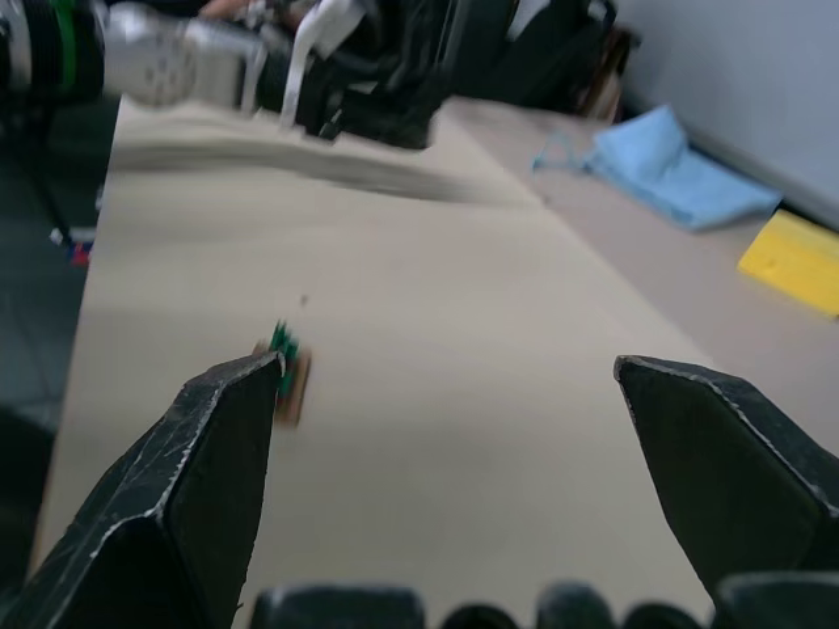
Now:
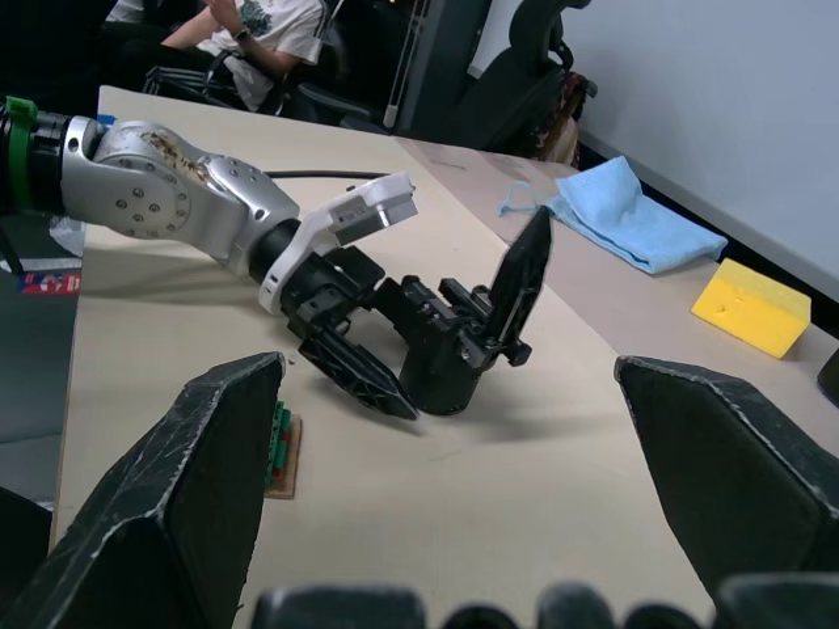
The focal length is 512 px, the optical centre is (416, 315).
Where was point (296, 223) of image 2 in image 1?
moved
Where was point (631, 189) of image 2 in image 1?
[675, 142]
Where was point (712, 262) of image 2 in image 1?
[763, 221]
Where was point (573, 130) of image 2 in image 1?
[616, 85]
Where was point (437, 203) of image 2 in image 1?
[469, 158]
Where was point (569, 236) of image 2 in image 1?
[606, 191]
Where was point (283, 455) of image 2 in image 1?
[289, 383]
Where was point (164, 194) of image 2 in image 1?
moved
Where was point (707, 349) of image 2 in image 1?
[752, 305]
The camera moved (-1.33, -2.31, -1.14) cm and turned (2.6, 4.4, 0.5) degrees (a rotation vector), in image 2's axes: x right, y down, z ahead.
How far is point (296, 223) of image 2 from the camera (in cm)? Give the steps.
In image 1: it moved, so can't triangulate
Depth: about 31.7 cm
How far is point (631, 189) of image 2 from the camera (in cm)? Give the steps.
In image 1: (675, 142)
Lens distortion: small
With the camera's turn undone = (675, 142) rotated by (-2.6, -4.4, -0.5) degrees = (623, 171)
Disparity in y = 171 - 189 = -18 px
Pixels from centre = 171 - 315 = -144 px
Depth = (focal length * move down - pixels from centre * move ahead) / disparity = (512 * (-2.31) - (-144) * (-1.14)) / (-18) = (-1182.72 - 164.16) / (-18) = -1346.88 / (-18) = 74.8 cm
